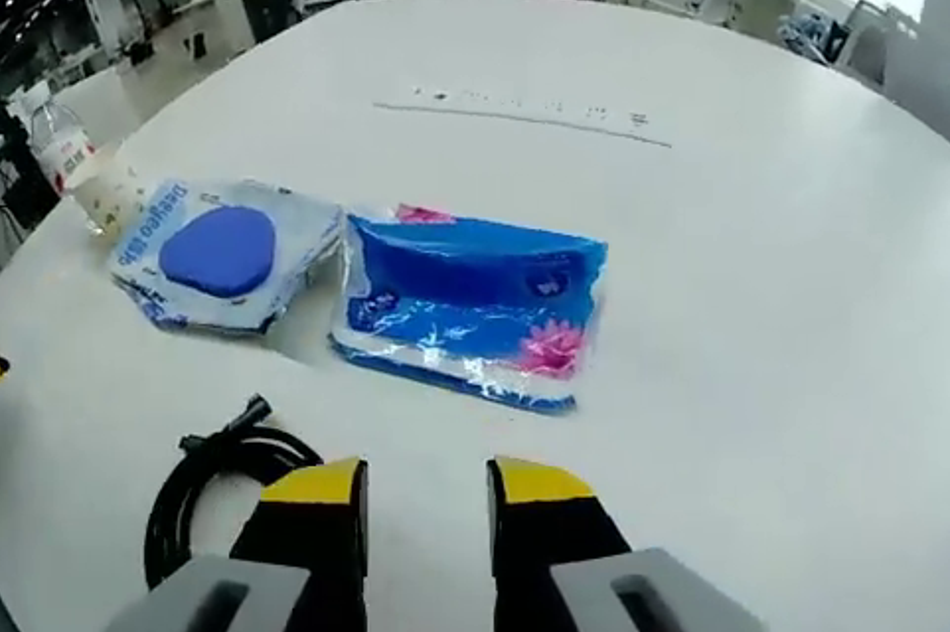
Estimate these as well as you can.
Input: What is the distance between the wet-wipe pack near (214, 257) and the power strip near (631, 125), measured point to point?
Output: around 0.350 m
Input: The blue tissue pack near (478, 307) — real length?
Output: around 0.123 m
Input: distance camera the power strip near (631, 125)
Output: around 0.318 m
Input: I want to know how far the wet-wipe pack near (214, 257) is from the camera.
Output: around 0.256 m
